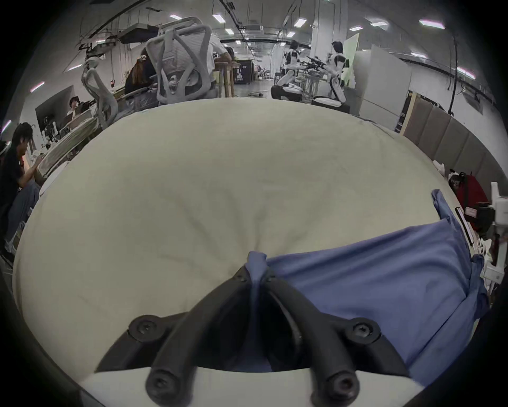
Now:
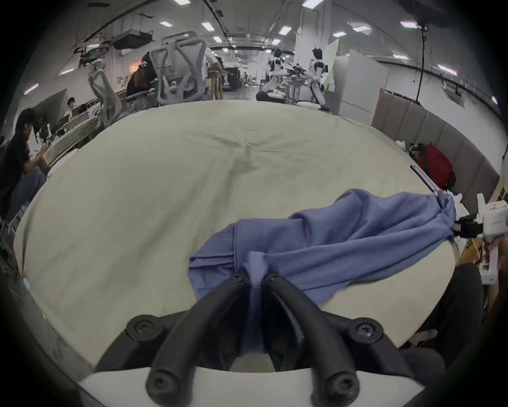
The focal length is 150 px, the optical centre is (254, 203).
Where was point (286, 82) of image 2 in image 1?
[303, 76]
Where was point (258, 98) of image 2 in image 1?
[272, 93]
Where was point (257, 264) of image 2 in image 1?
moved
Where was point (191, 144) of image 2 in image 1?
[145, 233]
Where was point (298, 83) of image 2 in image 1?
[315, 77]
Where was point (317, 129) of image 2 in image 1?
[368, 162]
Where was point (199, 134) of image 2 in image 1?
[166, 192]
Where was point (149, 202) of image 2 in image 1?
out of view
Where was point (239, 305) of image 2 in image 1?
on the gripper
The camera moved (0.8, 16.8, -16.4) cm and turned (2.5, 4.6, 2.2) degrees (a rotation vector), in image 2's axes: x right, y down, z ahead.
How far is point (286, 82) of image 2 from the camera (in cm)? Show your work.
Same point in image 1: (303, 76)
Lens distortion: too large to triangulate
Depth ≈ 289.2 cm
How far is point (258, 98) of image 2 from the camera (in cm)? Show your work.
Same point in image 1: (272, 93)
Lens distortion: too large to triangulate
Depth ≈ 303.8 cm
